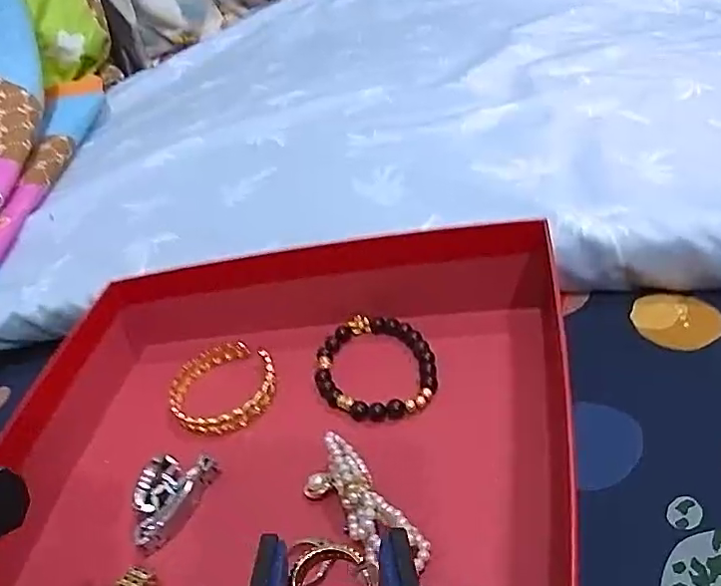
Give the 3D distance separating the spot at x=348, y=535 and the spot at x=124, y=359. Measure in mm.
roughly 187mm
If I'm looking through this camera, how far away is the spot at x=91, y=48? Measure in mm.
830mm.
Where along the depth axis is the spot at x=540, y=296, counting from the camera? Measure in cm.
Depth: 28.6cm.
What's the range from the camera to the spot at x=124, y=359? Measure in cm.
Close to 33.6cm.
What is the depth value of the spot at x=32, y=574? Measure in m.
About 0.232m from the camera.
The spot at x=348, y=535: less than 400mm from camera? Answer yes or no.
Yes.
